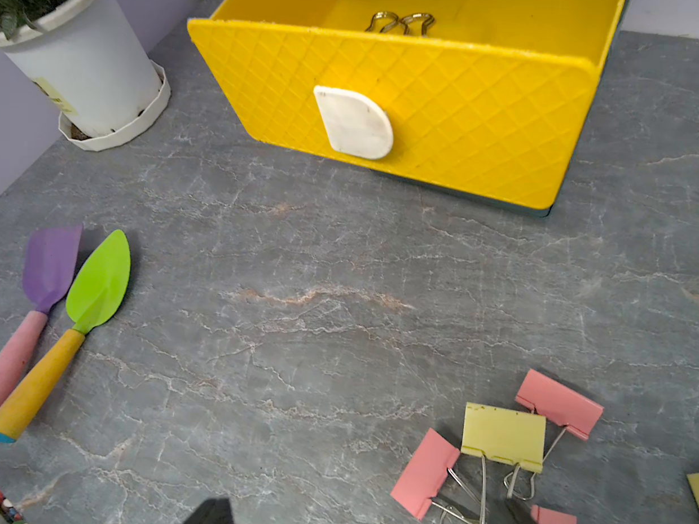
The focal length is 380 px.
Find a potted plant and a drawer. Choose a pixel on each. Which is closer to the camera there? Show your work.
Potted plant: pixel (57, 24), depth ≈ 41.1 cm
Drawer: pixel (482, 92), depth ≈ 14.5 cm
Comparison: 14.5 < 41.1
Closer: drawer
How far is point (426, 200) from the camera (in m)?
0.382
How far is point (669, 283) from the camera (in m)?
0.301
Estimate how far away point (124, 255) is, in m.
0.406
